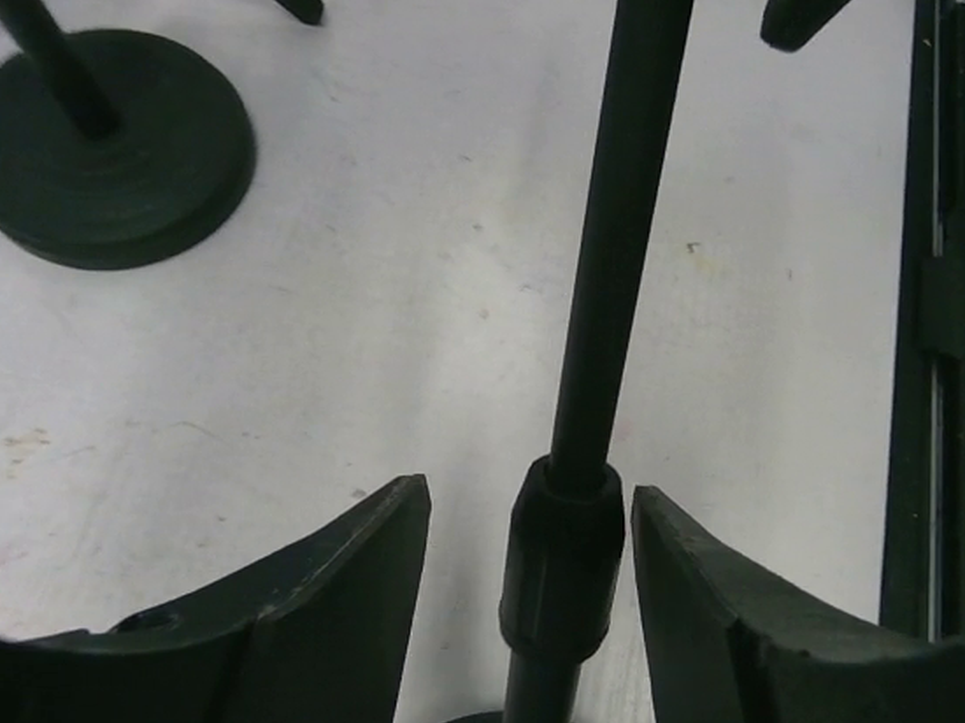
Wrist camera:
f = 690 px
<question>Compared with the jaws, is the round-base stand at pixel (128, 199) on the left or the right?</question>
<answer>Left</answer>
<question>What advance is still needed to bring the fingertips level with the round-base stand at pixel (128, 199)? [centimeters]</question>
<answer>16.3 centimeters</answer>
